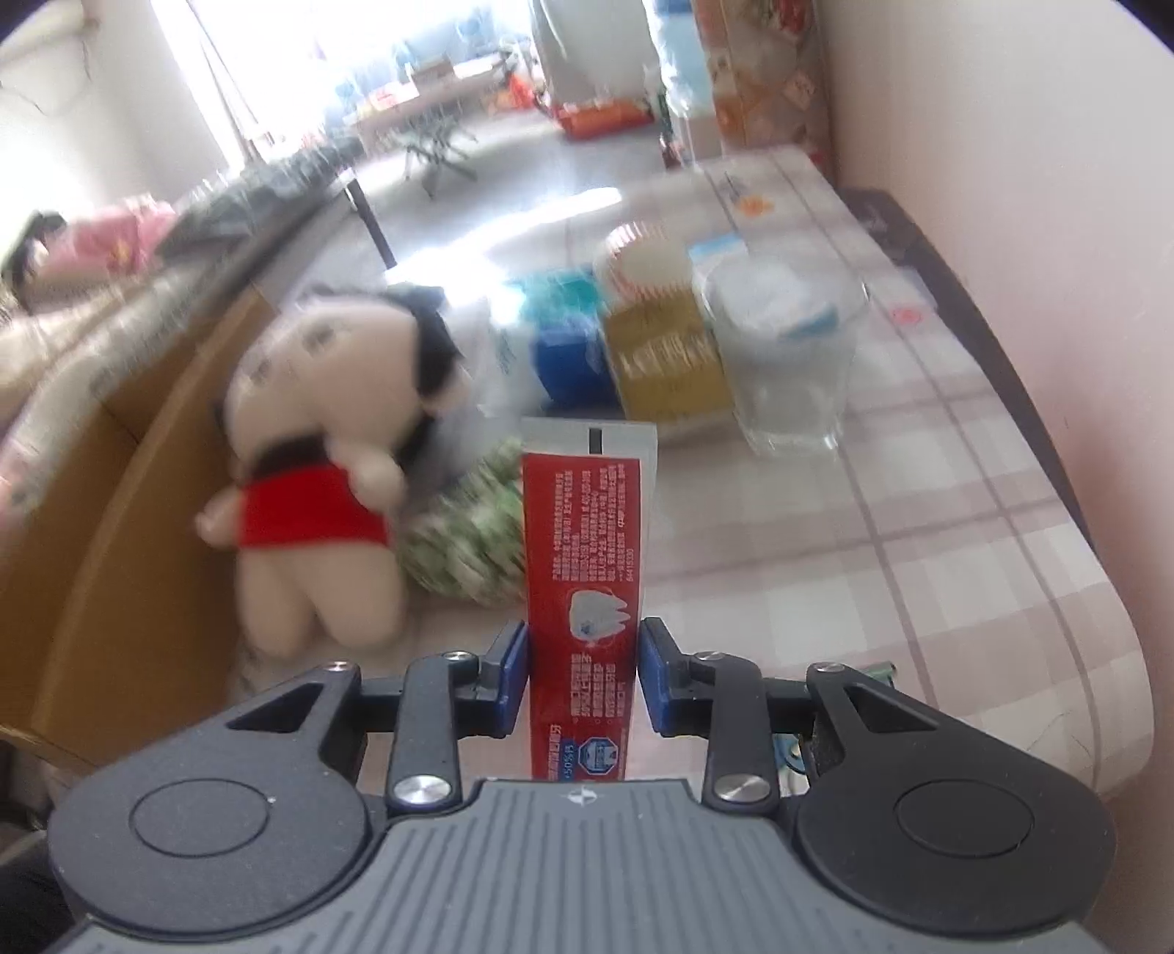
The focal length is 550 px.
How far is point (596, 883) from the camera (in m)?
0.05
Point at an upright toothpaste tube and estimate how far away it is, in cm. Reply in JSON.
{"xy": [582, 558], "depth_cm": 12.3}
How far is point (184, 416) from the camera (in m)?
0.27
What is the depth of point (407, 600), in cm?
25.1
